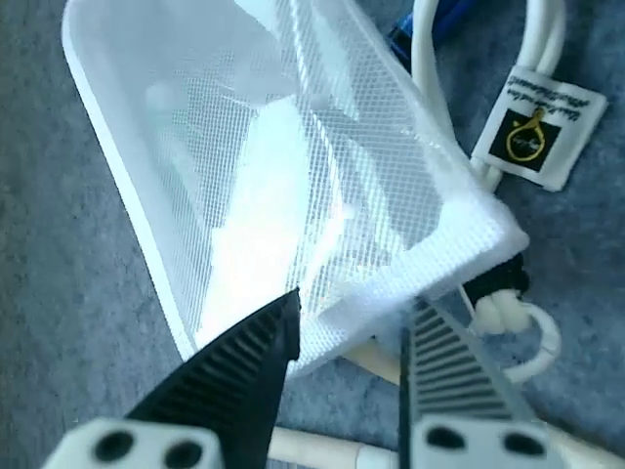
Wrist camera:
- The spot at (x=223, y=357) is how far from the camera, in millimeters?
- The spot at (x=223, y=357) sits about 101 millimetres away.
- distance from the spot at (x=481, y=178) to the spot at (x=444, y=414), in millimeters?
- It's about 87 millimetres.
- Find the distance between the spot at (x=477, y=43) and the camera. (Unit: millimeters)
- Maybe 146 millimetres.
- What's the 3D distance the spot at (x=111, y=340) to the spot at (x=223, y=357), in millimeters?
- 187 millimetres or so.
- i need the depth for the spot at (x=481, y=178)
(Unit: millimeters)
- 144 millimetres.
